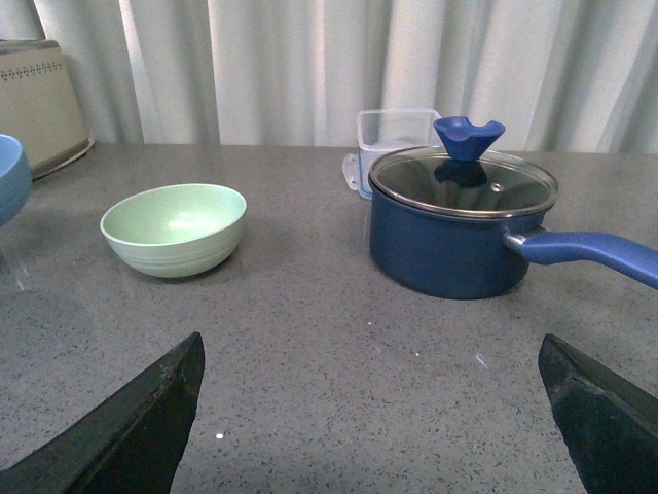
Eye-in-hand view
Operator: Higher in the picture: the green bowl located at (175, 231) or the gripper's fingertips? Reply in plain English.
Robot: The green bowl located at (175, 231) is higher in the picture.
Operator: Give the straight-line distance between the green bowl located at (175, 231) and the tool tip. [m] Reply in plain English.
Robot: About 0.399 m from the green bowl located at (175, 231).
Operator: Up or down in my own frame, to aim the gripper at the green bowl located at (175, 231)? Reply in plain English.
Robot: For pointing at the green bowl located at (175, 231), the required vertical shift in the gripper's frame is down.
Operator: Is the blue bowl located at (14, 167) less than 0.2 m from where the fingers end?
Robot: no
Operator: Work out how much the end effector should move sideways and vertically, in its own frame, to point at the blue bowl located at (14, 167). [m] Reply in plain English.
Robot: The sideways and vertical offset from the gripper's axis to the blue bowl located at (14, 167) is 0.279 m left and 0.042 m down.
